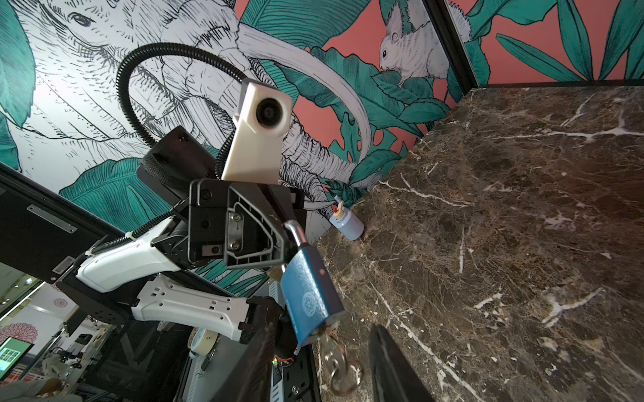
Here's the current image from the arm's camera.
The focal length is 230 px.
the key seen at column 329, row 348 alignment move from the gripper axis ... 1.0 inches right / 14.0 inches down
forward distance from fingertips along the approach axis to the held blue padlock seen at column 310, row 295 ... 0.8 inches
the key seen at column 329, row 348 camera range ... 18.0 inches
